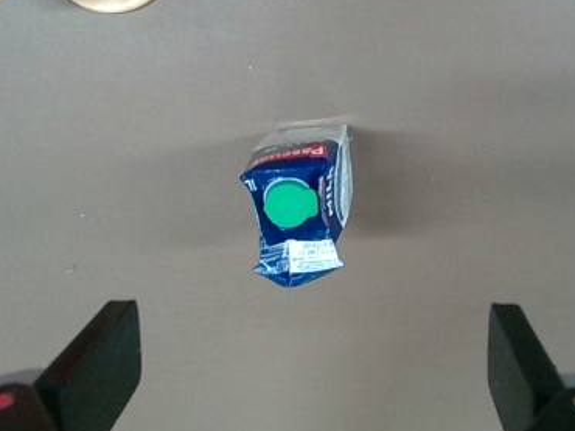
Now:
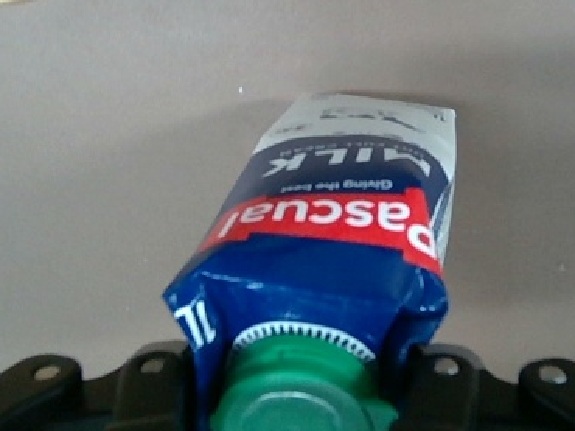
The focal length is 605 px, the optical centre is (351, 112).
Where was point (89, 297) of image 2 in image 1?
[156, 186]
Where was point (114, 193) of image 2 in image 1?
[174, 124]
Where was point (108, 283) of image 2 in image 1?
[168, 178]
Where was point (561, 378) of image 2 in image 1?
on the gripper
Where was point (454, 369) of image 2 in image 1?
on the gripper
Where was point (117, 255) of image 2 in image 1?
[174, 161]
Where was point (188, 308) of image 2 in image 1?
moved
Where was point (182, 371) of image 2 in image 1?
on the gripper
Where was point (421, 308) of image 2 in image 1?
on the gripper
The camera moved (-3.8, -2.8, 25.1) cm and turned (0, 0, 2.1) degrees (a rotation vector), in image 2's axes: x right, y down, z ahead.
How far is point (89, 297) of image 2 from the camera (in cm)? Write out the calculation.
In image 1: (156, 186)
Lens distortion: small
Without the rotation = (156, 186) rotated by (0, 0, -2.1) degrees = (159, 193)
Parallax in y = 193 - 297 = -104 px
Pixels from centre = 193 - 112 = 81 px
Depth = (focal length · move down - pixels from centre · move ahead) / parallax = (605 · (-2.8) - 81 · 25.1) / (-104) = (-1694 - 2033.1) / (-104) = -3727.1 / (-104) = 35.8 cm
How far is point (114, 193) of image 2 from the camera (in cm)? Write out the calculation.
In image 1: (174, 124)
Lens distortion: small
Without the rotation = (174, 124) rotated by (0, 0, -2.1) degrees = (175, 130)
Parallax in y = 130 - 193 = -63 px
Pixels from centre = 130 - 112 = 18 px
Depth = (focal length · move down - pixels from centre · move ahead) / parallax = (605 · (-2.8) - 18 · 25.1) / (-63) = (-1694 - 451.8) / (-63) = -2145.8 / (-63) = 34.1 cm
